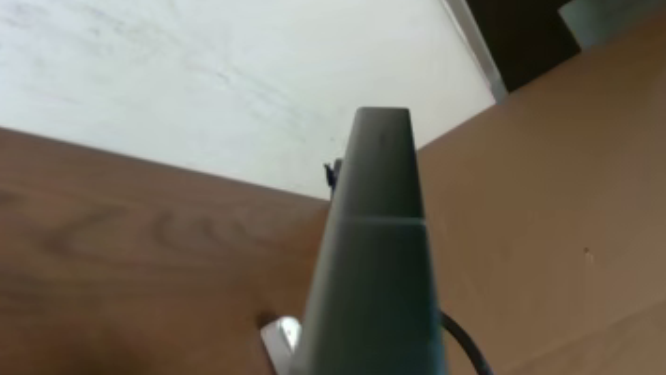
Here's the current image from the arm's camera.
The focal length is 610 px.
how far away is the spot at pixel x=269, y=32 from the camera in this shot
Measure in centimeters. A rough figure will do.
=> about 56 centimeters
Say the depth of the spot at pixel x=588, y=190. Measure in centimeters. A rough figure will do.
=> about 97 centimeters
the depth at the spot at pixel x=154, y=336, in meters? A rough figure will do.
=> about 0.55 meters
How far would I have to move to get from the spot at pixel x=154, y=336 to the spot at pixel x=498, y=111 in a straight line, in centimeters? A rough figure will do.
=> about 71 centimeters
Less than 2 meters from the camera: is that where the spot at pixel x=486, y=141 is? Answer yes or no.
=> yes
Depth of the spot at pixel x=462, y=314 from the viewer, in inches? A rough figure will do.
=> about 41 inches
